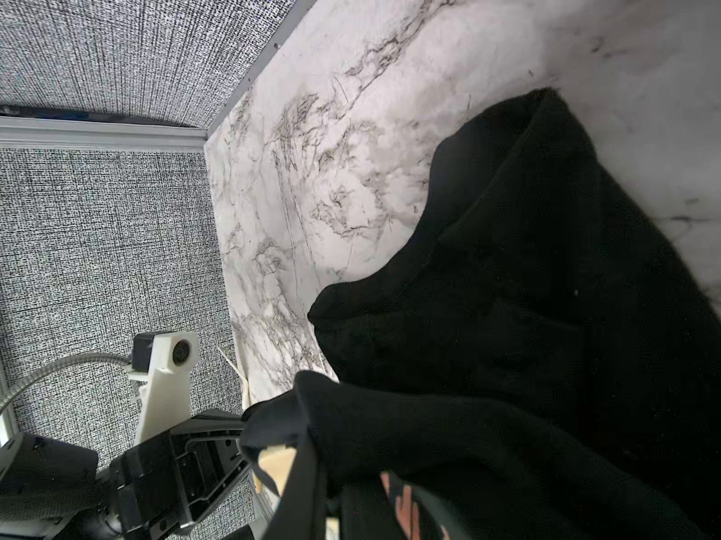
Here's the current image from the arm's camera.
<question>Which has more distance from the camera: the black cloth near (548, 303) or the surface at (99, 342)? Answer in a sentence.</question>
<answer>The surface at (99, 342) is further.</answer>
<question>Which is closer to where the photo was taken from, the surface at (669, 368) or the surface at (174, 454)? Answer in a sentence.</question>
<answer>That's the surface at (669, 368).</answer>
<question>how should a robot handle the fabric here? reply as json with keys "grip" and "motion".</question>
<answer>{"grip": "pinch an edge or fold gently but firmly", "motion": "lift and move slowly so it doesn't snag or bunch up"}</answer>
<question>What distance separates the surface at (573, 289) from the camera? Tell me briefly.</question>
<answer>12.4 centimeters from the camera.</answer>
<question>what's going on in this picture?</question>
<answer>a gripper is holding part of a black garment or cloth that's spread over a marble-patterned surface, with grey textured panels behind it.</answer>
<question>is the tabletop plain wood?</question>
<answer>no, it's white with grey marble-like veins</answer>
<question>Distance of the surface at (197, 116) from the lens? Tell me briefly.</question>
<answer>Maybe 51.8 centimeters.</answer>
